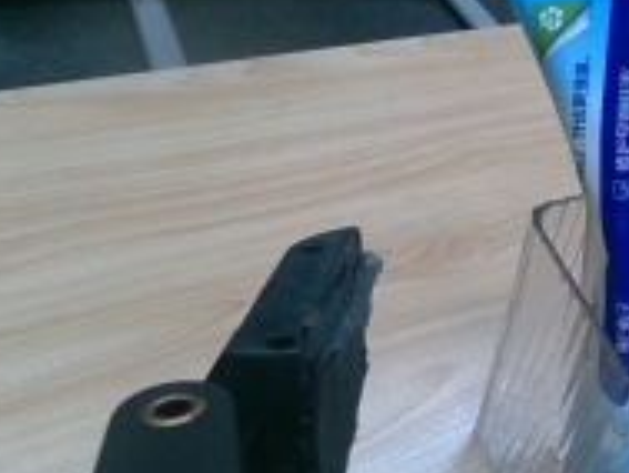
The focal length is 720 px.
1. How much distance separates the camera from pixel (480, 468)?
~265 mm
2. At what distance from the camera does pixel (267, 191) appear?
~365 mm
3. Can you tell me which is farther away, pixel (154, 171) or pixel (148, 438)?
pixel (154, 171)
